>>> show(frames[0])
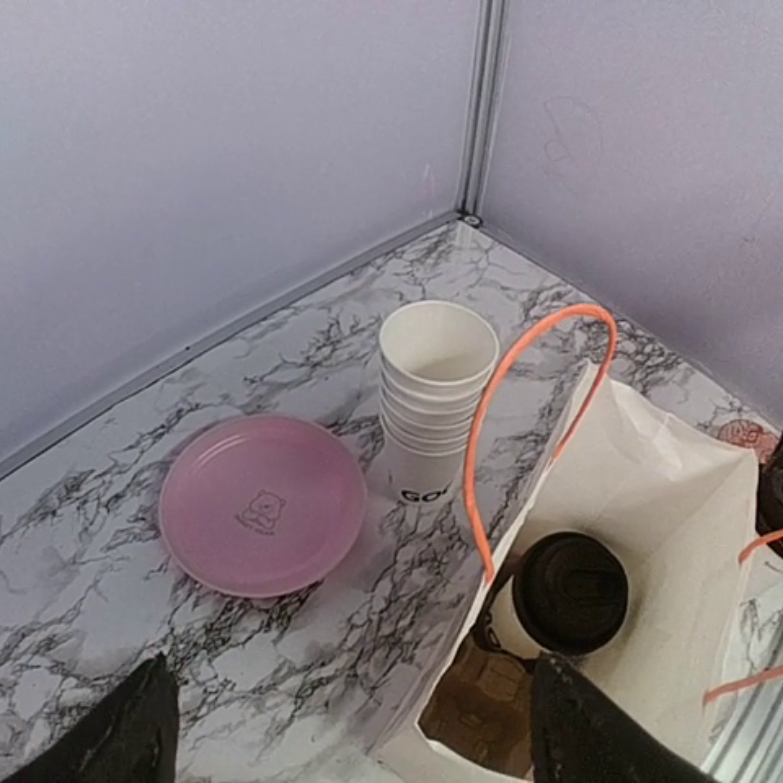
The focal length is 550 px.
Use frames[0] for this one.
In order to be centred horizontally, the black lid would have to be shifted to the left.
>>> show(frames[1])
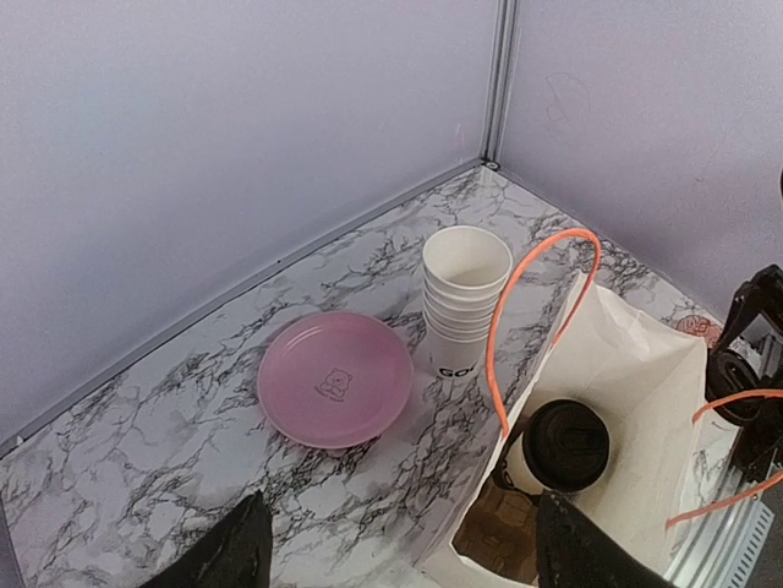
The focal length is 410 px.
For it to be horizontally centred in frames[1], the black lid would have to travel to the left.
